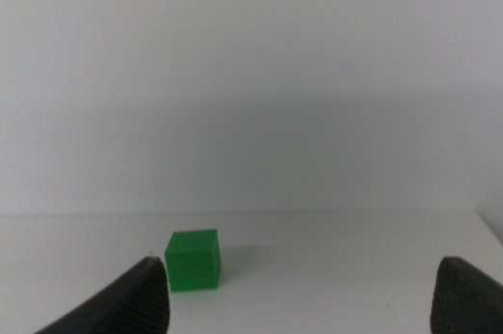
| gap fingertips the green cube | 0.370 meters |
